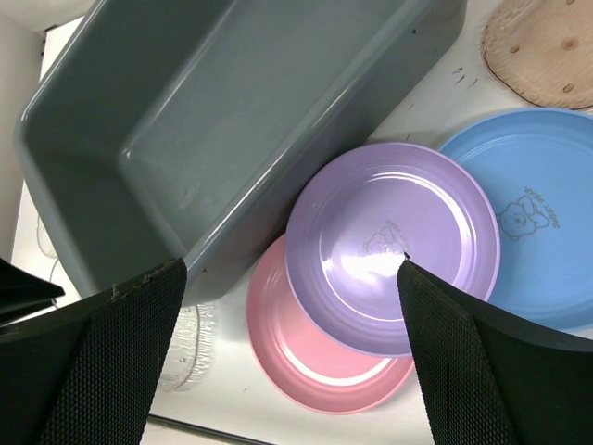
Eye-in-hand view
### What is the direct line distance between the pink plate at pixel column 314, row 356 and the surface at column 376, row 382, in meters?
Around 0.074 meters, point to point.

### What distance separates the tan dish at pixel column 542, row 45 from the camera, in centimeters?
It's 35.1 centimeters away.

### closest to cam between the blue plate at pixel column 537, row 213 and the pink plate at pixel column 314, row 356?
The blue plate is closest.

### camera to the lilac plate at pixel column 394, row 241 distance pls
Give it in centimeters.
It's about 35.4 centimeters away.

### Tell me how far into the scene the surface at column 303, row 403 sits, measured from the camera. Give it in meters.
Approximately 0.377 meters.

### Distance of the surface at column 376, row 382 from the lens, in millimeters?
About 360 millimeters from the camera.

